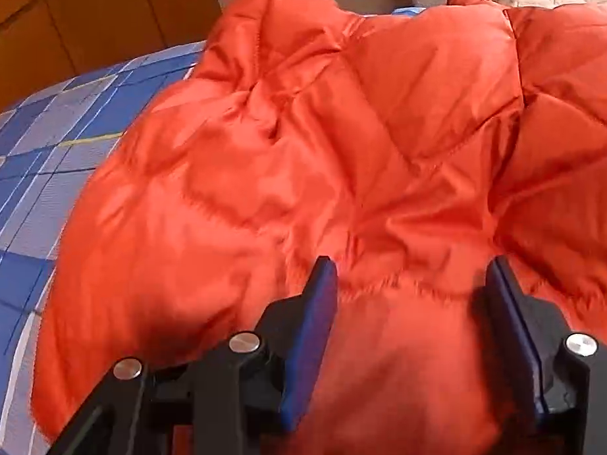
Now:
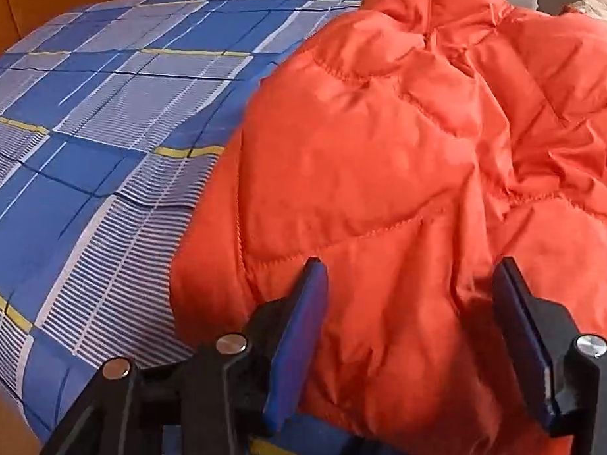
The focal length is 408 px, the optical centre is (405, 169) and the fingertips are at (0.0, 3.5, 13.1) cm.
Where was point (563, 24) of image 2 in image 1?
[415, 28]
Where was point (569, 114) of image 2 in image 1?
[421, 157]
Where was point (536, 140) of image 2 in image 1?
[372, 205]
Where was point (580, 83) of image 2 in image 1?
[433, 109]
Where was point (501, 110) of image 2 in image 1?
[331, 172]
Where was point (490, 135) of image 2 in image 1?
[310, 213]
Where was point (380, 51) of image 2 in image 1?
[171, 137]
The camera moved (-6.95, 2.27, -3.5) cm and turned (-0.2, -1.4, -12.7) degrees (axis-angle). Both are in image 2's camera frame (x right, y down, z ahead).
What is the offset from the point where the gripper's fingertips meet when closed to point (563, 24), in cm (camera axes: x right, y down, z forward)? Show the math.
In image 1: (415, 28)
Lens distortion: too large to triangulate
Estimated depth: about 21.9 cm
Right of the camera: about 9.4 cm
Down from the camera: about -8.7 cm
Offset = (right, down, depth) - fingertips = (9.4, -8.7, 21.9) - (0.0, 3.5, 13.1) = (9.4, -12.2, 8.8) cm
Would closing now pinch that exact spot? no
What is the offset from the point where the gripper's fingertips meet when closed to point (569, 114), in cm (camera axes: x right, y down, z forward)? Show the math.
In image 1: (421, 157)
Lens distortion: too large to triangulate
Estimated depth: about 18.6 cm
Right of the camera: about 8.0 cm
Down from the camera: about -2.7 cm
Offset = (right, down, depth) - fingertips = (8.0, -2.7, 18.6) - (0.0, 3.5, 13.1) = (8.0, -6.2, 5.5) cm
Would closing now pinch that exact spot? no
